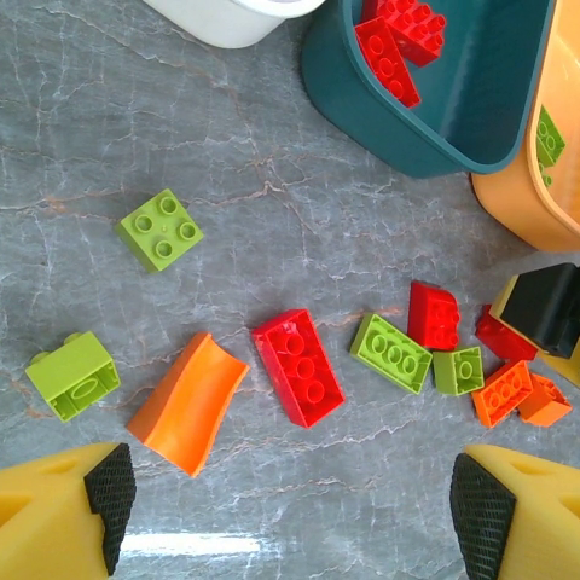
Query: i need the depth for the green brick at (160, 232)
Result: 24cm.
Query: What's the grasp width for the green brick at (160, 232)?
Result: 3cm.
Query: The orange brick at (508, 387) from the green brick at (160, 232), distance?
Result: 31cm.
